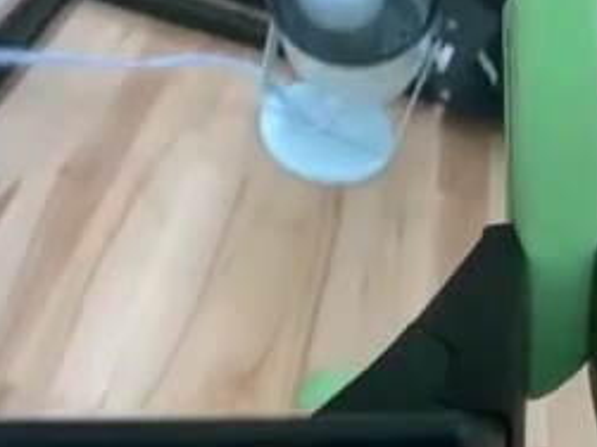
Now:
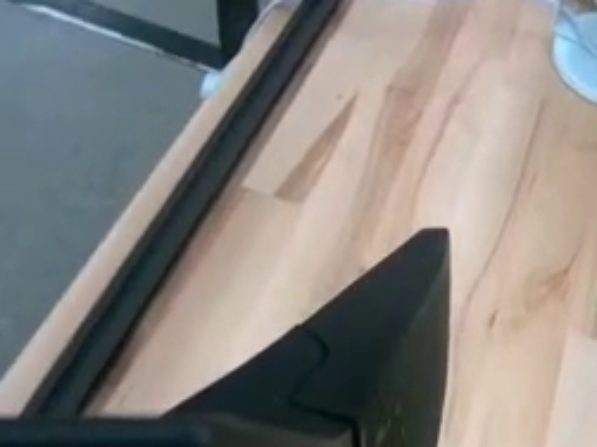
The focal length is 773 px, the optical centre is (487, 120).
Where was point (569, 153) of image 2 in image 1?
[271, 233]
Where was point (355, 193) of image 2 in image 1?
[6, 297]
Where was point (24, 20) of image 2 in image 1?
out of view
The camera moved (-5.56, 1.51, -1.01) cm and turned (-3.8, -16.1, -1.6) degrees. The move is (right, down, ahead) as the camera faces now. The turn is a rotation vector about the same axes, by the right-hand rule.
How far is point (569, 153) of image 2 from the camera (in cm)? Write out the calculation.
Match in image 1: (271, 233)
Lens distortion: small
Without the rotation = (271, 233) rotated by (3.8, 16.1, 1.6) degrees = (492, 175)
Shift in x = 492 - 569 = -77 px
Pixels from centre = 492 - 487 = 5 px
Depth = (focal length * move right - pixels from centre * move ahead) / shift = (773 * (-5.56) - 5 * (-1.01)) / (-77) = (-4297.88 - (-5.05)) / (-77) = -4292.83 / (-77) = 55.8 cm
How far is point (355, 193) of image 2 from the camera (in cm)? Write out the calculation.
Match in image 1: (6, 297)
Lens distortion: too large to triangulate
Depth by eye ≈ 49.8 cm
